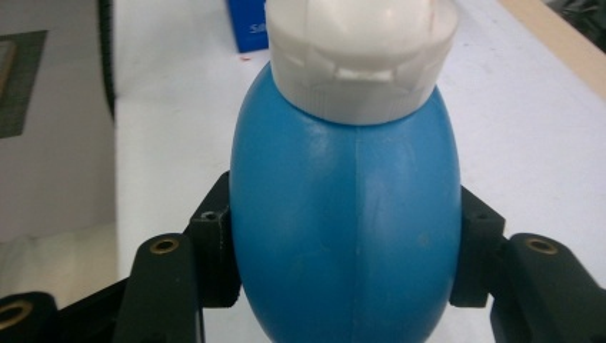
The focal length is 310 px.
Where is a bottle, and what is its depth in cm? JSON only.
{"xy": [346, 182], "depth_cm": 6.4}
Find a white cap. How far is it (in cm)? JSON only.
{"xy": [359, 49], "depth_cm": 5.2}
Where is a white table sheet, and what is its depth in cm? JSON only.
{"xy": [529, 113], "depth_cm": 32.4}
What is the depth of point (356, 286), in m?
0.066
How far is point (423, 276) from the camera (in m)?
0.068
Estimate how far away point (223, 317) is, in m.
0.226
